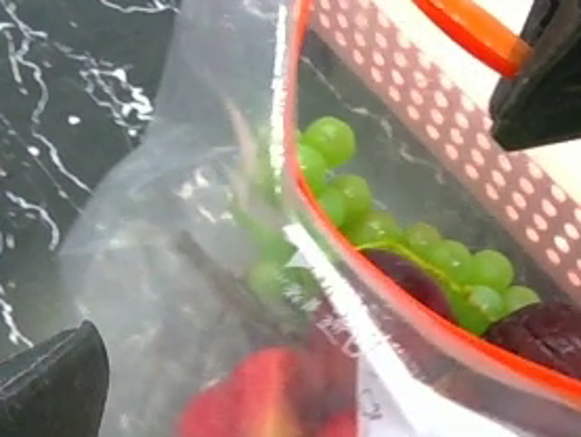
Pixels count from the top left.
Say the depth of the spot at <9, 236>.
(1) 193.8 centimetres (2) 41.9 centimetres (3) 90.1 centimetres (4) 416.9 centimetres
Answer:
2
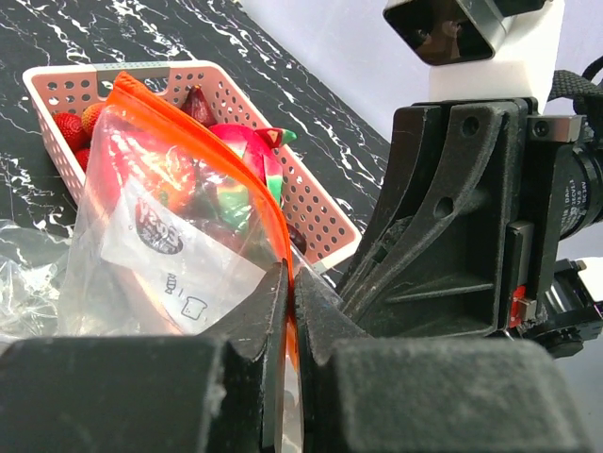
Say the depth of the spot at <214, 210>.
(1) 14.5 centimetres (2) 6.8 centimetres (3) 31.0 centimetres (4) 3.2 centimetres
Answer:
1
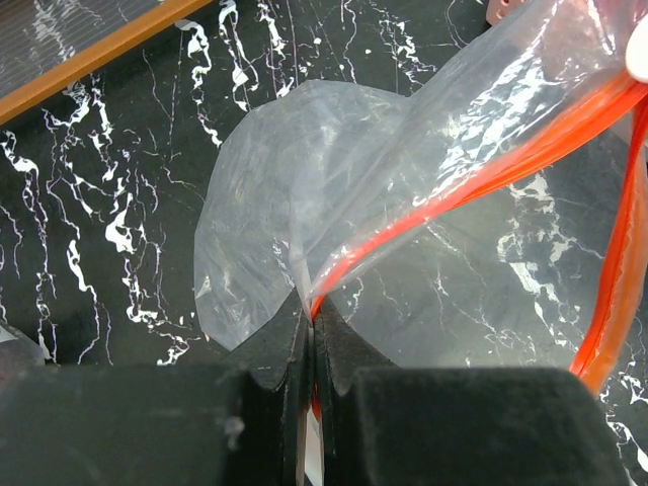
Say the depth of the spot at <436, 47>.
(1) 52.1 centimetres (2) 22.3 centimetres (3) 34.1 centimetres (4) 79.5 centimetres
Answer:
3
